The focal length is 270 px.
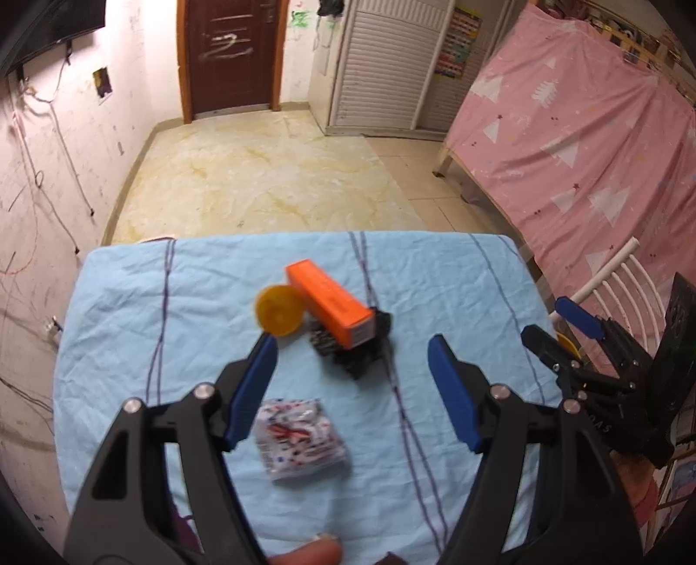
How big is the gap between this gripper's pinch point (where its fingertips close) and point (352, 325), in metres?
0.044

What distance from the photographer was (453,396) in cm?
8.3

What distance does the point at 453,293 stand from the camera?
0.278 meters

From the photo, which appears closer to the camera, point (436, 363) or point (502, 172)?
point (436, 363)

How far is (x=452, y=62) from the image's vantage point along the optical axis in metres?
1.576

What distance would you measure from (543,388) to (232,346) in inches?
12.76

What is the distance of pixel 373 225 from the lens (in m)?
1.413

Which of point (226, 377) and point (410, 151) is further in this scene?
point (410, 151)

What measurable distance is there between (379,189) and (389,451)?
5.192ft

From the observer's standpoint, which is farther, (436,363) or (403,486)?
(403,486)

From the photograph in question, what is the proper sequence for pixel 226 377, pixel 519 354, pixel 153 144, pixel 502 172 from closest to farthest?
pixel 226 377 < pixel 519 354 < pixel 502 172 < pixel 153 144

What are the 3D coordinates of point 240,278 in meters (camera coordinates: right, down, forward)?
(-0.106, 0.004, 0.240)

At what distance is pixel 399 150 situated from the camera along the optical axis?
1.961 m

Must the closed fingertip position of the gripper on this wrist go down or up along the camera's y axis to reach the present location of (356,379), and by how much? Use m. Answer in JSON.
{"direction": "down", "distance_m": 0.047}

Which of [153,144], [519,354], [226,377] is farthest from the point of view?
[153,144]

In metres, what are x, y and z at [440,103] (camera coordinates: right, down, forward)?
(0.778, -1.513, 1.935)

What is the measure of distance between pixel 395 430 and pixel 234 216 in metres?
1.343

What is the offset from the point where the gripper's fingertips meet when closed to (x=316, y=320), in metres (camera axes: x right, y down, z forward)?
(-0.029, 0.002, 0.081)

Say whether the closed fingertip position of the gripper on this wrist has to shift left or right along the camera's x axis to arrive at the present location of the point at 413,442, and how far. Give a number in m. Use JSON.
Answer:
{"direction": "right", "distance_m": 0.051}

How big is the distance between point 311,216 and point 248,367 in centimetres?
133.9

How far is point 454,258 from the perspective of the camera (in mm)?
307

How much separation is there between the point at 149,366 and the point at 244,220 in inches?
48.24

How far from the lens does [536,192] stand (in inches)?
44.31

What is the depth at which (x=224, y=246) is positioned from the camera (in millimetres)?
256

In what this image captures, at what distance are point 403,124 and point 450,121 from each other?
21.66 inches

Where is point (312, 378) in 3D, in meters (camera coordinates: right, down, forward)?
(-0.032, 0.084, 0.204)

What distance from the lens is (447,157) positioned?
168.0cm
